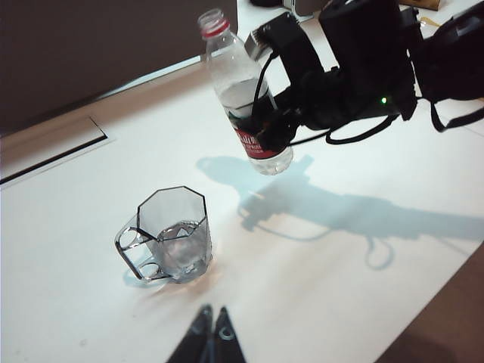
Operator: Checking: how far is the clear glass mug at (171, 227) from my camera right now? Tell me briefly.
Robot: I'd say 45.6 centimeters.
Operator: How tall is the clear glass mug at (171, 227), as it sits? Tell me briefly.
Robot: It's 10.2 centimeters tall.
